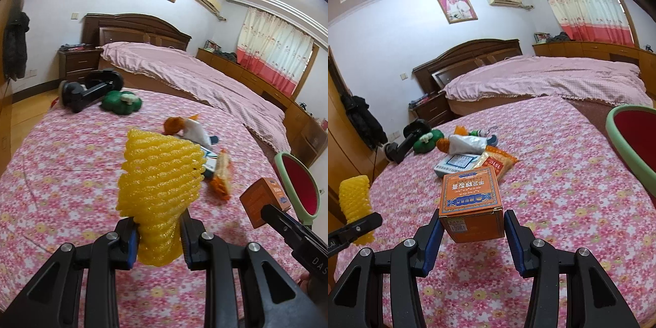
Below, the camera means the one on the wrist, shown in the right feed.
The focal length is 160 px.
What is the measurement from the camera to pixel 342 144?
0.644 m

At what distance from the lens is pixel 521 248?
7.4 cm

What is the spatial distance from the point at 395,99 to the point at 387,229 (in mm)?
2016

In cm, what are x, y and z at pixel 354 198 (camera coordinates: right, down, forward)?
(-15.7, 3.8, 12.4)

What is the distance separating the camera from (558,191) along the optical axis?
180 millimetres

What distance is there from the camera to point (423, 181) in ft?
0.932

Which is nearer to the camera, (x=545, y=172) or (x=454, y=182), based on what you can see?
(x=454, y=182)

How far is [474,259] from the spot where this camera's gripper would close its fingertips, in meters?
0.060

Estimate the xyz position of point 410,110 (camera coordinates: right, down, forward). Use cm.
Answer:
(-101.2, -69.4, 170.1)

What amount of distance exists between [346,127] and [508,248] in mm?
1410

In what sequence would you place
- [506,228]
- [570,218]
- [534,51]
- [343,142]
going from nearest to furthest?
1. [506,228]
2. [570,218]
3. [343,142]
4. [534,51]

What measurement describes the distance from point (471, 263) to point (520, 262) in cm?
9.5

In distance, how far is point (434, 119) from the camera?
173.3 centimetres

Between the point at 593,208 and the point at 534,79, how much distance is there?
3.282ft

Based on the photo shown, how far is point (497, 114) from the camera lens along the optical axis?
0.431 meters

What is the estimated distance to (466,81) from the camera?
5.321 feet

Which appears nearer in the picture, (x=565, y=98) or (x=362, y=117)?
(x=565, y=98)

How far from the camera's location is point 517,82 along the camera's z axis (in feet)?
3.230

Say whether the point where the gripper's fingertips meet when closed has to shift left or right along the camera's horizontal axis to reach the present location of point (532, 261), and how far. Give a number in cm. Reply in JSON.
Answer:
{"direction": "right", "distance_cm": 3.4}

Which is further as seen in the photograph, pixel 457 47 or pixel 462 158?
pixel 457 47

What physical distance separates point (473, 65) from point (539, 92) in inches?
66.10

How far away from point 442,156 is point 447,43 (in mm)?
2317

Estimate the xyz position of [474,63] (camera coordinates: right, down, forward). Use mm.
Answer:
(-224, -1518, 2003)

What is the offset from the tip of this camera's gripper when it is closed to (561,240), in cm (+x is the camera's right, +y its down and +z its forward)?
(8.4, 3.1, 0.6)

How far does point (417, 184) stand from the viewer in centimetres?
28.2

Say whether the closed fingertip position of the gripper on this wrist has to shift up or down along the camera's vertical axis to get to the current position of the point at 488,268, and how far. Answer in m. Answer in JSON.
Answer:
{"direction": "down", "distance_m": 0.061}

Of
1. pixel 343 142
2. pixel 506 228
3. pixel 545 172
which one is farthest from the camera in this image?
pixel 343 142
